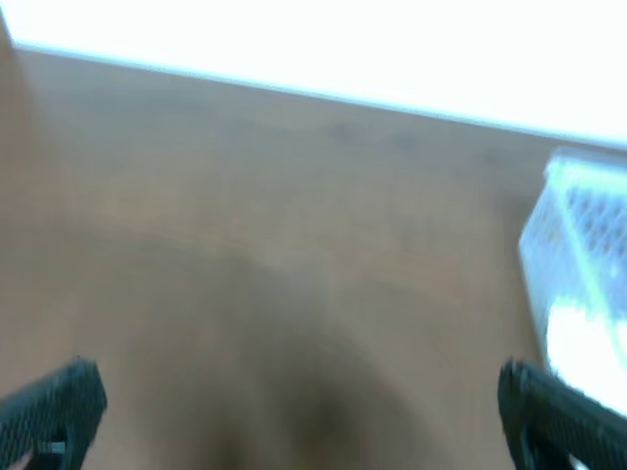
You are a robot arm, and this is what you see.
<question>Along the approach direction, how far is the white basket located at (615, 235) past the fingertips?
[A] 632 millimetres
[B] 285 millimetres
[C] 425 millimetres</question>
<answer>[B]</answer>
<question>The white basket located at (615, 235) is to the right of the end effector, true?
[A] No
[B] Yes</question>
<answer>[B]</answer>
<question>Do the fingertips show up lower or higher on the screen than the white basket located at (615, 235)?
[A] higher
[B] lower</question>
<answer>[B]</answer>
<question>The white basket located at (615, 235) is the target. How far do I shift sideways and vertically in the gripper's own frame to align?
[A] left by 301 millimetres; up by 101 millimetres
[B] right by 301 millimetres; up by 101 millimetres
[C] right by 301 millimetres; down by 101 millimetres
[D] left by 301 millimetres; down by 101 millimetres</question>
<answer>[C]</answer>
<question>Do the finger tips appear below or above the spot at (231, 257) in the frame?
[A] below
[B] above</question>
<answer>[A]</answer>
